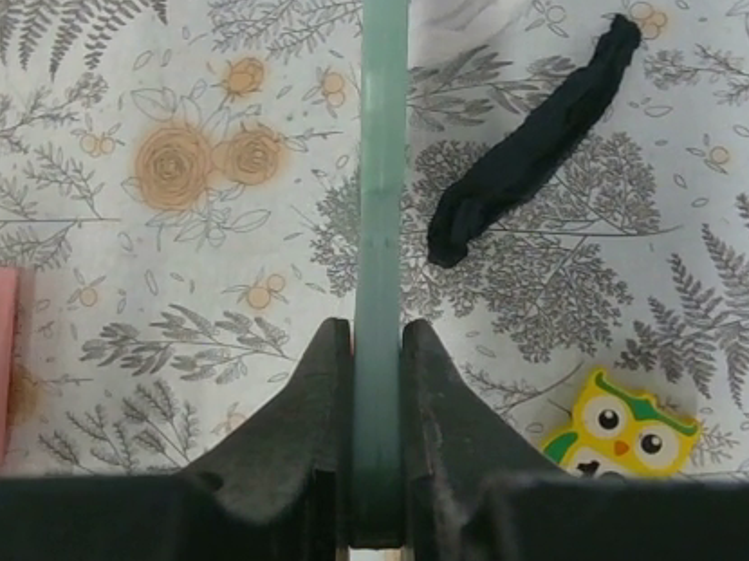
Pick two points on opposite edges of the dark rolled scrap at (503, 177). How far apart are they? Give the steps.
Physical span: about 13.2 cm
Opposite edges: (428, 255), (642, 37)
Span in pixels = sqrt((642 - 428)^2 + (255 - 37)^2) = 305 px
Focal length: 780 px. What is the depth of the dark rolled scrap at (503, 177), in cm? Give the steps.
Depth = focal length * physical span / span in pixels = 780 * 13.2 / 305 = 33.8 cm
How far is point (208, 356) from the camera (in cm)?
37.2
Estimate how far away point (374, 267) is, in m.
0.128
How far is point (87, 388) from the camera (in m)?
0.383
